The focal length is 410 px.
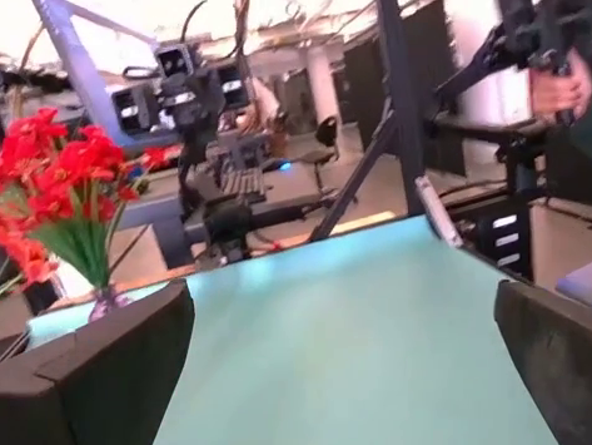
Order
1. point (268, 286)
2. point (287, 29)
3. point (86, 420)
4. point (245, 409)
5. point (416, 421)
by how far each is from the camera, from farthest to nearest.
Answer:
point (287, 29)
point (268, 286)
point (245, 409)
point (416, 421)
point (86, 420)

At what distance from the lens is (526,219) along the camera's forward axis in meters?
0.814

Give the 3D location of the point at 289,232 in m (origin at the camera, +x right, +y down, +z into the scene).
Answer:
(-0.016, 0.026, 1.042)

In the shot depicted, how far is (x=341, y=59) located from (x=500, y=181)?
13.493ft

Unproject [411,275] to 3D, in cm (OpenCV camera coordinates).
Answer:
(17.6, 8.0, 61.1)

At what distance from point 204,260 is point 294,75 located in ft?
13.432

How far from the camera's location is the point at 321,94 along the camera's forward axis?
4.700 metres

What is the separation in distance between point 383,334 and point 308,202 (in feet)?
1.895

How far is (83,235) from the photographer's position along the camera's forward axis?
439 mm

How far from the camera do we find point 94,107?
92.5cm

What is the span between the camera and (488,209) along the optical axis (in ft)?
2.612

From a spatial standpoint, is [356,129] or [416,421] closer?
[416,421]

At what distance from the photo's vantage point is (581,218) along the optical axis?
2703 millimetres

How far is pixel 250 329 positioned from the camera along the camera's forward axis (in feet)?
1.864

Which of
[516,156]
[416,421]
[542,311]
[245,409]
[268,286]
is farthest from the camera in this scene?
[516,156]

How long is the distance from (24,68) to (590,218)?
316.6 cm

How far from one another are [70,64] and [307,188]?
2.002 ft

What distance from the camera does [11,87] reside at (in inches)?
39.59

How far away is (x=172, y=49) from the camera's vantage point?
0.580 metres

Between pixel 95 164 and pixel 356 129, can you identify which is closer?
pixel 95 164

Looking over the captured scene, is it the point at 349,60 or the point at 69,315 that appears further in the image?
the point at 349,60

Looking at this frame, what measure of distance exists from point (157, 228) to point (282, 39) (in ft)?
13.389

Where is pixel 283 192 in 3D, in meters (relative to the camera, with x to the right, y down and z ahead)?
(-0.033, -0.081, 1.106)
